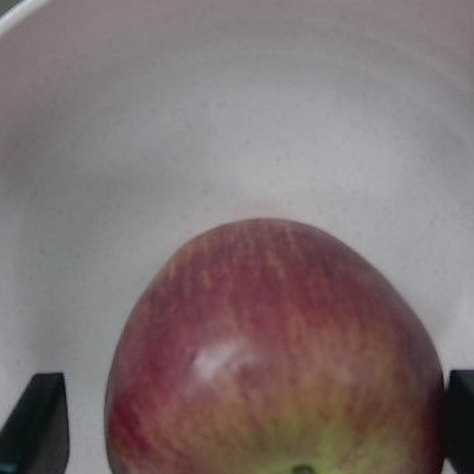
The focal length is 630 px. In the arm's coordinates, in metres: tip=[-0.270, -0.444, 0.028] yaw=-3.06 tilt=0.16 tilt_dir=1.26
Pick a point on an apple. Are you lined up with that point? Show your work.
Apple: pixel (274, 395)
Spot straight below the gripper: (254, 390)
Error right in the image ≈ 0.004 m
Error up in the image ≈ 0.028 m
Image right, in the arm's axes = (cos(yaw), sin(yaw)) = (cos(-3.06), sin(-3.06)) = (-0.997, -0.082)
Image up, in the arm's axes = (-sin(yaw), cos(yaw)) = (0.082, -0.997)
Move = error right × image right + error up × image up = 0.004 × (-0.997, -0.082) + 0.028 × (0.082, -0.997) = (-0.002, -0.028) m
Target = tip + move = (-0.270, -0.444) + (-0.002, -0.028) = (-0.272, -0.472) m
Distance to move = √((-0.002)² + (-0.028)²) = 0.028 m
Lined up (within 0.02 m)? 0.028 ≥ 0.02, so no
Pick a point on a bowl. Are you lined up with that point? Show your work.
Bowl: pixel (342, 81)
Spot straight below the gripper: (254, 390)
Error right in the image ≈ 0.021 m
Error up in the image ≈ 0.074 m
Image right, in the arm's axes = (cos(yaw), sin(yaw)) = (cos(-3.06), sin(-3.06)) = (-0.997, -0.082)
Image up, in the arm's axes = (-sin(yaw), cos(yaw)) = (0.082, -0.997)
Move = error right × image right + error up × image up = 0.021 × (-0.997, -0.082) + 0.074 × (0.082, -0.997) = (-0.015, -0.075) m
Target = tip + move = (-0.270, -0.444) + (-0.015, -0.075) = (-0.285, -0.519) m
Distance to move = √((-0.015)² + (-0.075)²) = 0.076 m
Lined up (within 0.02 m)? 0.076 ≥ 0.02, so no
